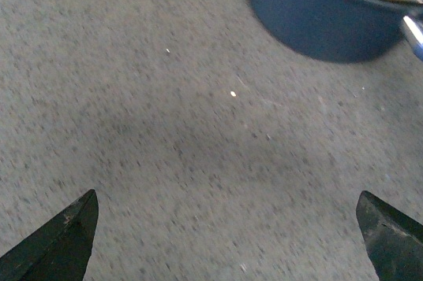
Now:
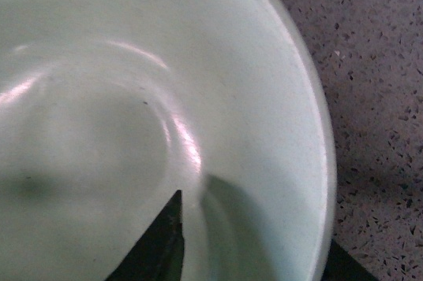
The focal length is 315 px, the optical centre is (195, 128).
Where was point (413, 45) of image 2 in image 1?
out of view
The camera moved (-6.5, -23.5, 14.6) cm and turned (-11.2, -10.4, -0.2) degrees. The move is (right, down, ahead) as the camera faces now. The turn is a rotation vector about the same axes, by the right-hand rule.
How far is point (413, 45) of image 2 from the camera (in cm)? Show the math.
In image 1: out of view, so can't triangulate
Depth ≈ 11.8 cm
